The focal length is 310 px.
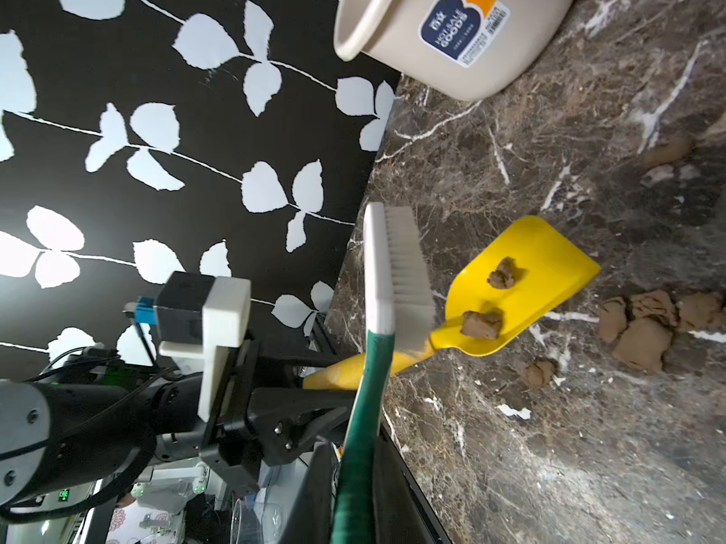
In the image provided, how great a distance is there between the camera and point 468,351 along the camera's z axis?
0.201m

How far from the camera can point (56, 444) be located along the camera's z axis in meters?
0.154

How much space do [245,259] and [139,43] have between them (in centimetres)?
38.4

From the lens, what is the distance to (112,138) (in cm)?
51.8

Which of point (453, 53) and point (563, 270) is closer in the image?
point (563, 270)

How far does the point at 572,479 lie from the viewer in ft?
0.716

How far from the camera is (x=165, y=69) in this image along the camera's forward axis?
0.524 m

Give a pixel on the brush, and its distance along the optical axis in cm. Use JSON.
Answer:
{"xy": [379, 282], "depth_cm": 13.0}

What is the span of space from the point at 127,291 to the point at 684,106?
786mm

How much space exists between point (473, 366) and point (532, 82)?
0.924ft

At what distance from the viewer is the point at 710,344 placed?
0.178m

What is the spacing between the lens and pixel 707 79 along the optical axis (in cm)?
20.7

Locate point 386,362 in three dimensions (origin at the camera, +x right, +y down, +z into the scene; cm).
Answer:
(0.9, 3.1, 11.3)

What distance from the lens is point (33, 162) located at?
19.06 inches

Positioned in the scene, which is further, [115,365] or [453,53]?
[453,53]

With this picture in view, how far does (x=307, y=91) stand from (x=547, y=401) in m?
0.631

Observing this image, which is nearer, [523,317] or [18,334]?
[523,317]

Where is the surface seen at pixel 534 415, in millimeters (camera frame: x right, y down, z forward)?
(138, 109, 250)
